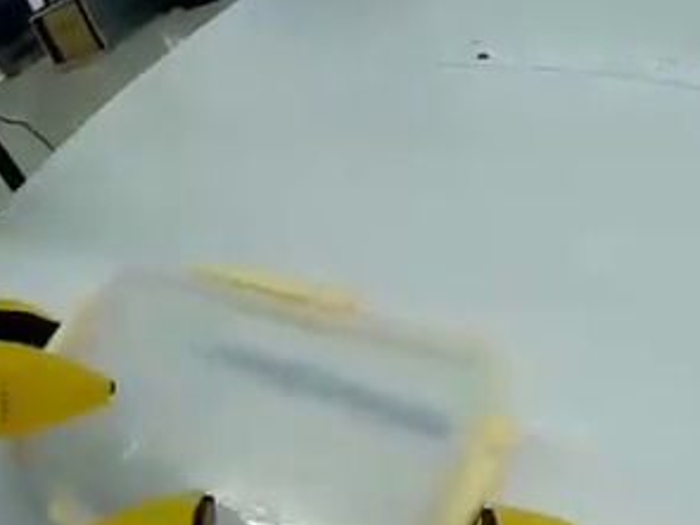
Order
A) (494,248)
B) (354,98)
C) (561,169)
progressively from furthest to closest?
(354,98)
(561,169)
(494,248)

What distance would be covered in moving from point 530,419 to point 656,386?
0.195 feet

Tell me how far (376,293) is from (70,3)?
4.593 metres

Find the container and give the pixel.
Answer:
(274, 452)

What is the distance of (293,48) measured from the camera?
549 millimetres

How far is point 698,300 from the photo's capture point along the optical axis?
20.3 cm

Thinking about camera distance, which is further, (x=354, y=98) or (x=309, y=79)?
(x=309, y=79)

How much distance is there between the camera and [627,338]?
0.203 m

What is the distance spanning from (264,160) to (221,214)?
0.065 meters

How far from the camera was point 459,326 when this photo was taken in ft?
0.768

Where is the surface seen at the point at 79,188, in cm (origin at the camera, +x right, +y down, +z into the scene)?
(-27.7, -7.6, 45.7)

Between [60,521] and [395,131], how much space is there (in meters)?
0.336

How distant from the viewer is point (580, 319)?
0.713 ft

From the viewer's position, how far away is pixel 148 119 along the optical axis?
525mm

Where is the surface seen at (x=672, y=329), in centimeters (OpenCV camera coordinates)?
(15.1, 3.1, 19.8)

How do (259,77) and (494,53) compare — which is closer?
(494,53)

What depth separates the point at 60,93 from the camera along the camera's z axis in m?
3.336

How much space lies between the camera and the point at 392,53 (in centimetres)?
46.9

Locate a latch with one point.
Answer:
(449, 521)
